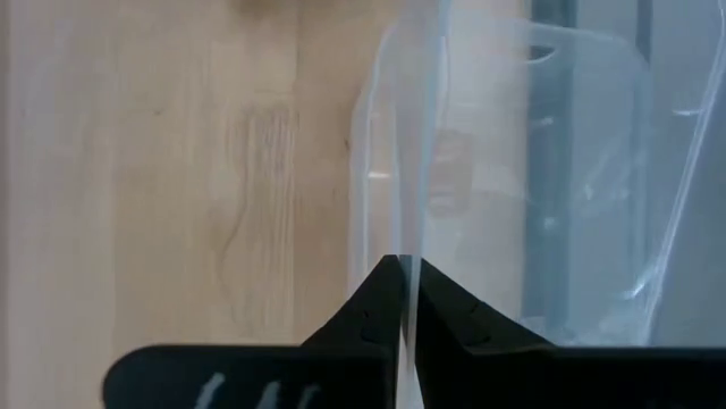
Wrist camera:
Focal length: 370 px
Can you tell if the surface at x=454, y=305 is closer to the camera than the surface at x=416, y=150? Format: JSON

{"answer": true}

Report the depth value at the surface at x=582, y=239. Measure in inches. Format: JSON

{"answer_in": 9.8}

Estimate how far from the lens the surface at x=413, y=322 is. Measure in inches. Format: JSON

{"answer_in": 3.5}

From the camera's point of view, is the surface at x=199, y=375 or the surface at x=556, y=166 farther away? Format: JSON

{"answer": "surface at x=556, y=166"}

